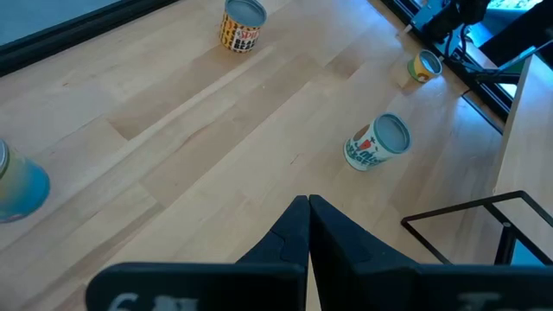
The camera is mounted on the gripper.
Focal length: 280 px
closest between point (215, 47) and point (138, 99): point (138, 99)
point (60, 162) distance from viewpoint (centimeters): 31.2
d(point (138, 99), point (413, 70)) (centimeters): 54.8
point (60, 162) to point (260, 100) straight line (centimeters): 27.2
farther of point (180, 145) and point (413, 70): point (413, 70)
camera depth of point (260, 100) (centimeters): 44.3
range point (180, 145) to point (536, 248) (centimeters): 45.9
